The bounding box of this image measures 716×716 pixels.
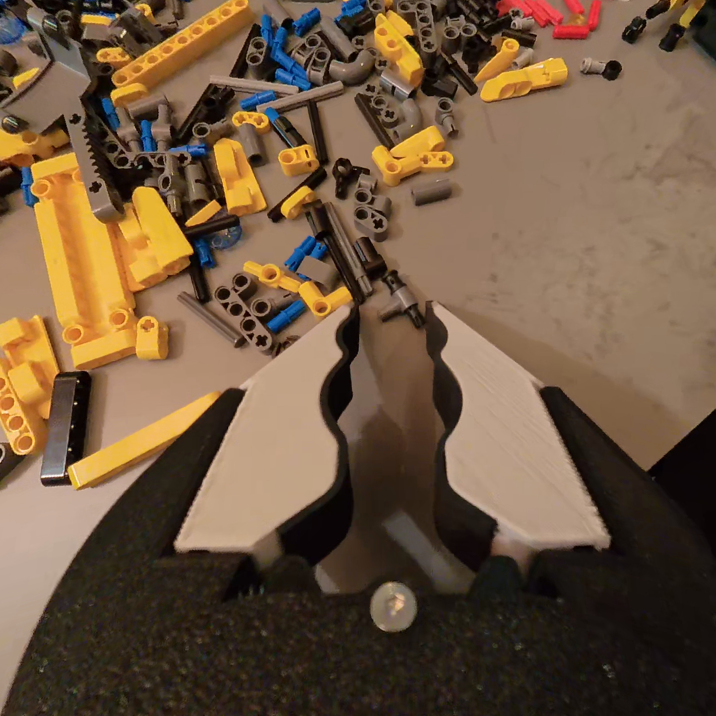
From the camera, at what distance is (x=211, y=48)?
19.2 cm

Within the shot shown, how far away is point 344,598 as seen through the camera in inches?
2.13

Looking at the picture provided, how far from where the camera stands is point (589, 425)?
0.08m

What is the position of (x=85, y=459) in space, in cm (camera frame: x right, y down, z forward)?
(-9.0, 3.4, 14.7)

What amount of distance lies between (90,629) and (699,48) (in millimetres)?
293

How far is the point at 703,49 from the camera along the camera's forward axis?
0.572 ft

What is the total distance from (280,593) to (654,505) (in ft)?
0.20

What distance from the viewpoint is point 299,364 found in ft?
0.34

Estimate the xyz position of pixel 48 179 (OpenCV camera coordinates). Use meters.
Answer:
(-0.122, -0.072, 0.174)

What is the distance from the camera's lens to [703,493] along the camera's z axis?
0.19 meters

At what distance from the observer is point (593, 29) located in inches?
7.08

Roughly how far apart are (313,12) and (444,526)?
0.23 m

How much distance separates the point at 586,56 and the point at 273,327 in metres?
0.19

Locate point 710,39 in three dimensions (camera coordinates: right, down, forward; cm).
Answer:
(16.0, -14.4, 16.5)

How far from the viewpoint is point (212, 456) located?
8.1cm

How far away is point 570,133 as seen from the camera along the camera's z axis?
170 mm

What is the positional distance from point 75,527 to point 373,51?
22.5 centimetres

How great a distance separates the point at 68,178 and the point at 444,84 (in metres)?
0.16
